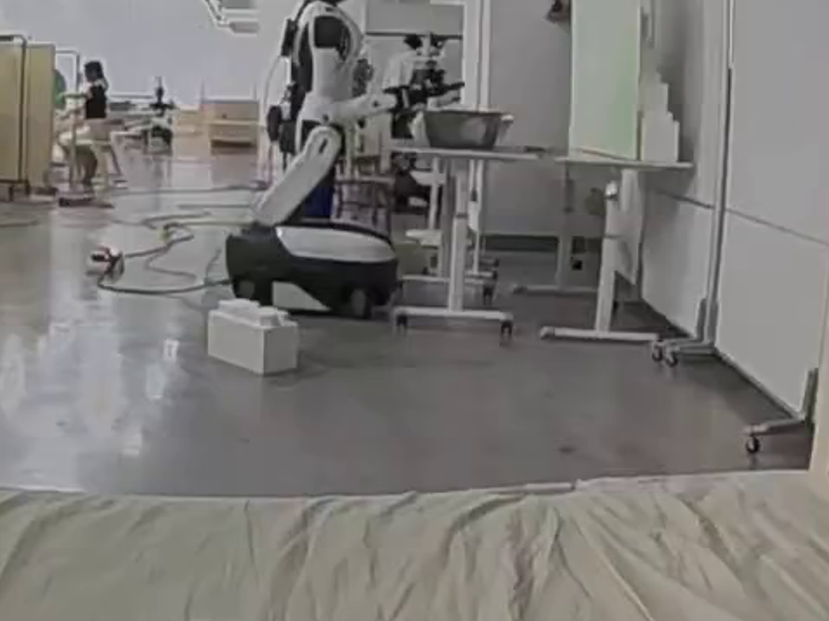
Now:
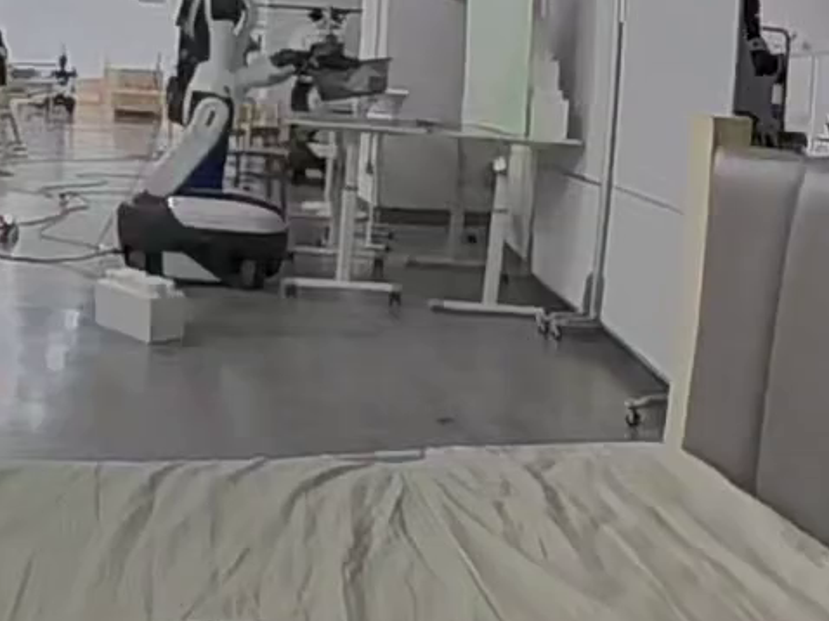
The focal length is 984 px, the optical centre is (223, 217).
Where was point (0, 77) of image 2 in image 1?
[99, 109]
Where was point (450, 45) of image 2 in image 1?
[554, 70]
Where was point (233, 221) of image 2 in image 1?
[342, 250]
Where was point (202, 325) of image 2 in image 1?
[314, 355]
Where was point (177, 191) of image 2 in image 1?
[286, 221]
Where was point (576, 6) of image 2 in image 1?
[684, 27]
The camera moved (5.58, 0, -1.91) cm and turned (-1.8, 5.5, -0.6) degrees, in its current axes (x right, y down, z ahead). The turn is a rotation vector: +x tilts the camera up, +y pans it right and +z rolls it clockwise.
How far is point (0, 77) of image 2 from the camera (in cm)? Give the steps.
In image 1: (99, 109)
Lens distortion: small
Corrected for the turn = (99, 109) rotated by (1.8, -5.5, 0.6) degrees = (2, 74)
Parallax in y = 74 − 77 = -3 px, too small to triangulate
Depth ≈ 685.3 cm
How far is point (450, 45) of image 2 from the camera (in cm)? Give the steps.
In image 1: (554, 70)
Lens distortion: too large to triangulate
Depth ≈ 580.6 cm
